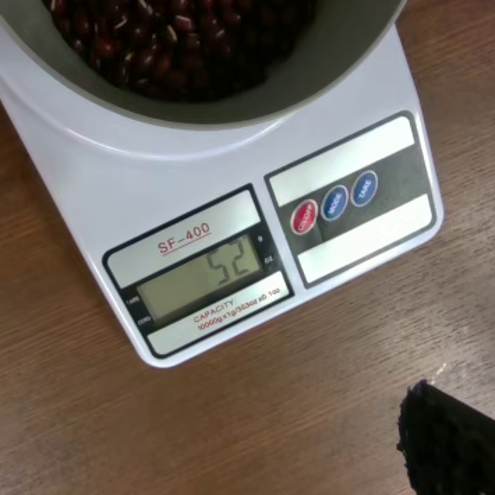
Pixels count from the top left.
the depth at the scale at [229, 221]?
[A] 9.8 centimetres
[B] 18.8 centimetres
B
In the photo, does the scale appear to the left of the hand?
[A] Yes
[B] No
B
